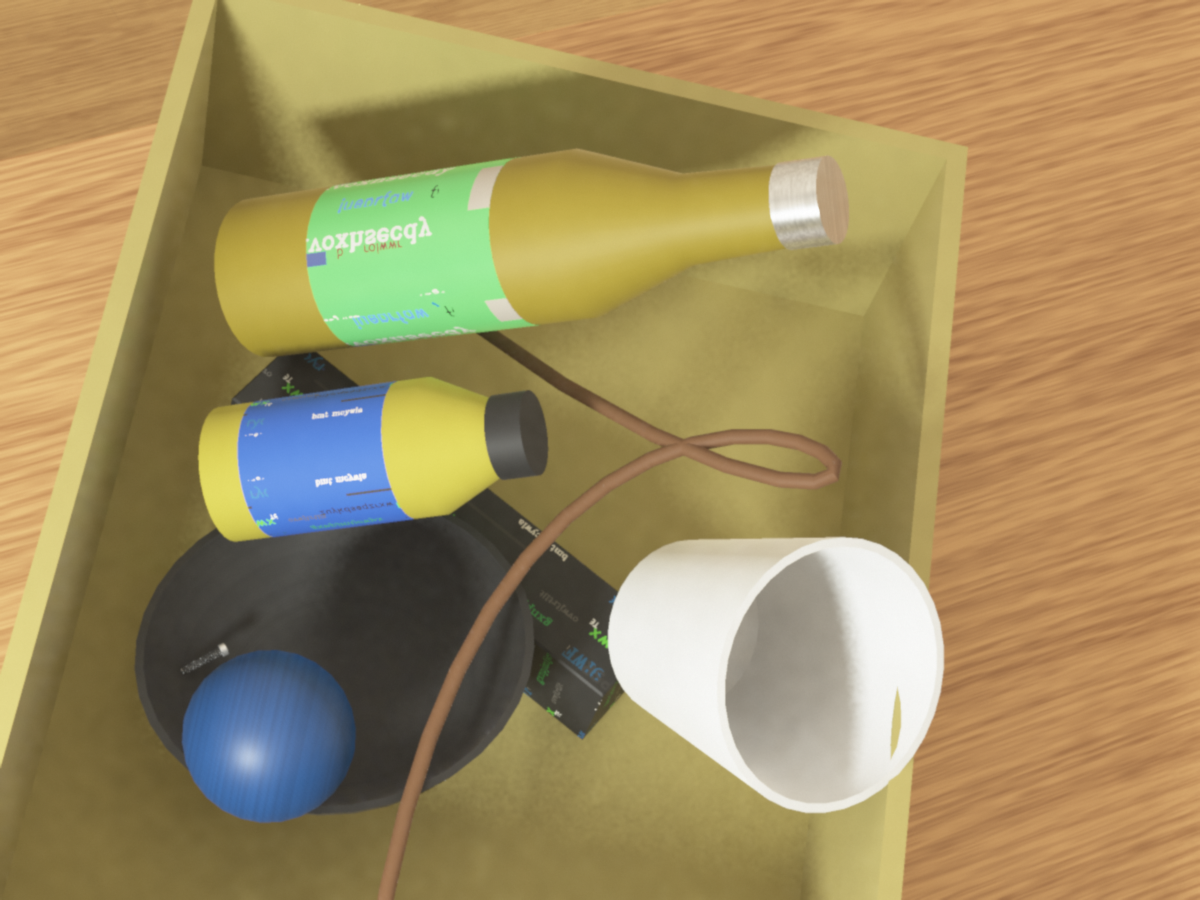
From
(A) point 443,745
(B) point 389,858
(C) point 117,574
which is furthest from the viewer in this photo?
(C) point 117,574

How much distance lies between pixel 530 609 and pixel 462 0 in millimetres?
1385

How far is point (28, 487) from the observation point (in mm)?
997

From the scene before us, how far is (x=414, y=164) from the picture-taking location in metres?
1.056

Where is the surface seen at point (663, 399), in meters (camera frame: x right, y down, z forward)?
(0.026, -0.021, 1.066)

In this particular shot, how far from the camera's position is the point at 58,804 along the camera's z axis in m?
0.937

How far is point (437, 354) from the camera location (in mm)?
1056

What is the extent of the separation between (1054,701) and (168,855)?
0.353 metres

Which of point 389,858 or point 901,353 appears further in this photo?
point 901,353

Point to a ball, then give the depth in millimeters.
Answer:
(268,736), 834 millimeters

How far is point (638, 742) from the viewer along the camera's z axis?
39.01 inches

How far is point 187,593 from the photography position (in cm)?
94.3

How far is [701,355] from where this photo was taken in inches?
42.50

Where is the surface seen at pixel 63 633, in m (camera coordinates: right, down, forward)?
(-0.191, 0.065, 0.928)

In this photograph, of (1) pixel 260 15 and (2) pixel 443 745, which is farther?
(1) pixel 260 15

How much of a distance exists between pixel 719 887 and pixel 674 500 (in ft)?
0.530

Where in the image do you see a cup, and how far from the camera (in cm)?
(783,660), 93.2 cm

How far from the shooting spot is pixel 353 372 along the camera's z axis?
1.045 metres
